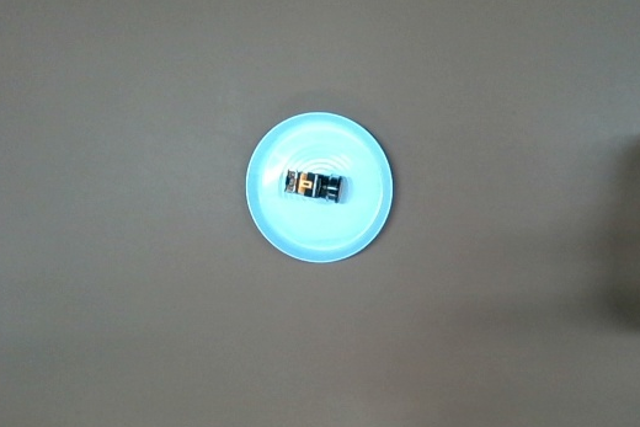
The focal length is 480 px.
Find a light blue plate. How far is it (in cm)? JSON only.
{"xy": [319, 230], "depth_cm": 61.7}
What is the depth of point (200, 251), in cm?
63.5
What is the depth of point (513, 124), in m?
0.588
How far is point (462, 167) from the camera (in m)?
0.600
